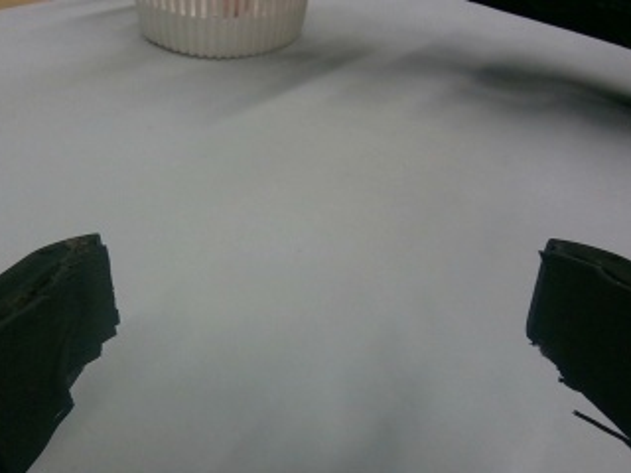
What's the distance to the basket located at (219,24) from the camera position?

30.6 cm

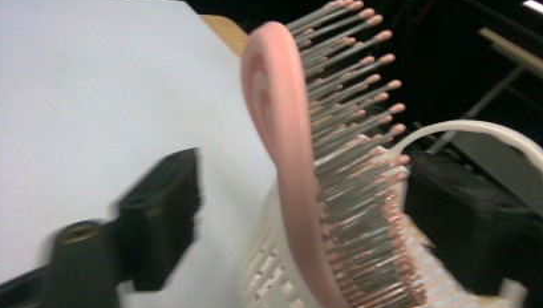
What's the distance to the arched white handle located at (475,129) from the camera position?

15.5 cm

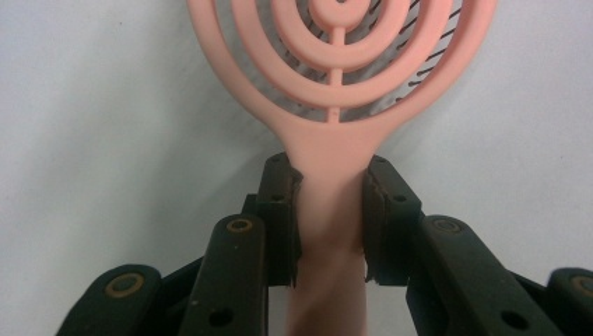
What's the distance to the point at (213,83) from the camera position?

10.6 cm

